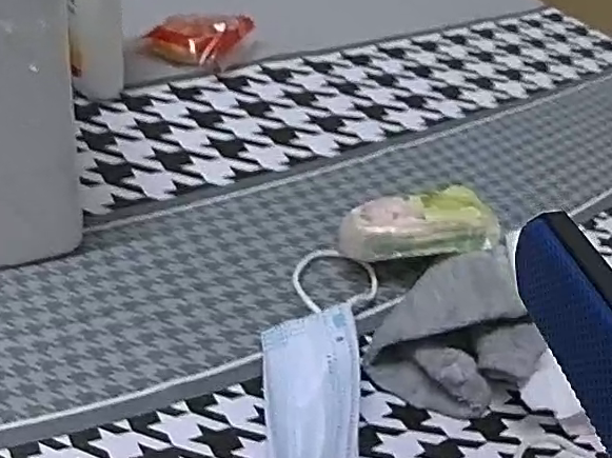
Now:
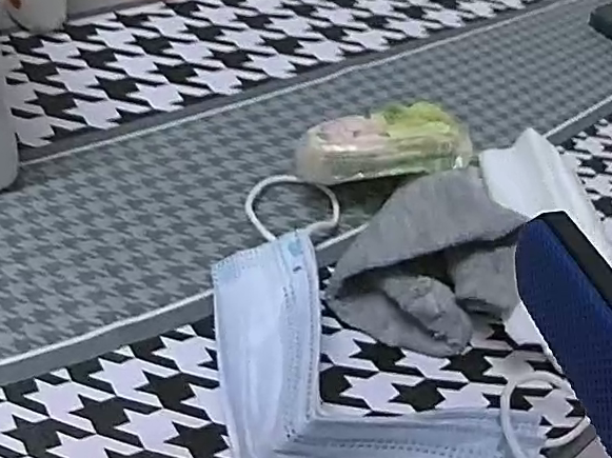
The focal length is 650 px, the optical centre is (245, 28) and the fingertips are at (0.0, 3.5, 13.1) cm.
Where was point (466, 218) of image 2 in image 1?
[491, 296]
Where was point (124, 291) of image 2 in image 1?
[181, 352]
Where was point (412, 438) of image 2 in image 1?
out of view
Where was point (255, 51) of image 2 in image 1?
[302, 128]
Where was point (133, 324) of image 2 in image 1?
[189, 382]
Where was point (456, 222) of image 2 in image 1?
[482, 299]
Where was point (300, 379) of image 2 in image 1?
[341, 435]
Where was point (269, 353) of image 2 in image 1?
[313, 411]
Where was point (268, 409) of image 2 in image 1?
out of view
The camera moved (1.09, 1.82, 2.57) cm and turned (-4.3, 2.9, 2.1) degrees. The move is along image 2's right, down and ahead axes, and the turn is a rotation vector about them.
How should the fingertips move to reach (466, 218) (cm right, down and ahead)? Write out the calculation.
Same point in image 1: (491, 296)
Lens distortion: too large to triangulate
Depth: about 21.5 cm
Right of the camera: about 7.8 cm
Down from the camera: about 6.8 cm
Offset = (right, down, depth) - fingertips = (7.8, 6.8, 21.5) - (0.0, 3.5, 13.1) = (7.8, 3.3, 8.4) cm
Is that point where the fingertips would close? no
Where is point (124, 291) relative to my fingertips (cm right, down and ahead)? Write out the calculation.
Same point in image 1: (181, 352)
Lens distortion: too large to triangulate
Depth: about 22.8 cm
Right of the camera: about -4.6 cm
Down from the camera: about 9.9 cm
Offset = (right, down, depth) - fingertips = (-4.6, 9.9, 22.8) - (0.0, 3.5, 13.1) = (-4.6, 6.4, 9.7) cm
Is that point where the fingertips would close? no
